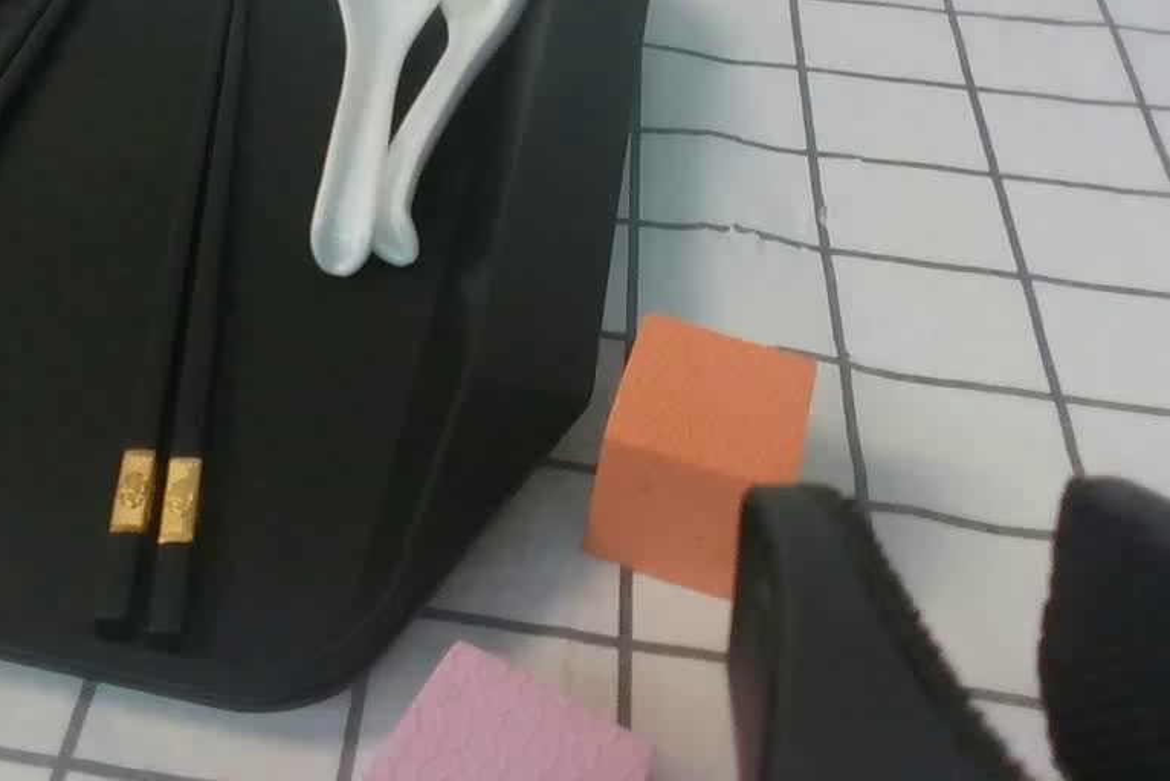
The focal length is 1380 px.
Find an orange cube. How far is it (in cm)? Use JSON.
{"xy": [701, 439], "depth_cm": 27.0}
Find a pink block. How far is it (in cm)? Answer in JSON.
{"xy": [517, 728], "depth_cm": 23.1}
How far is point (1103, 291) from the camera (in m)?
0.374
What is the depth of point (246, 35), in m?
0.430
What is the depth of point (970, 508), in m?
0.316
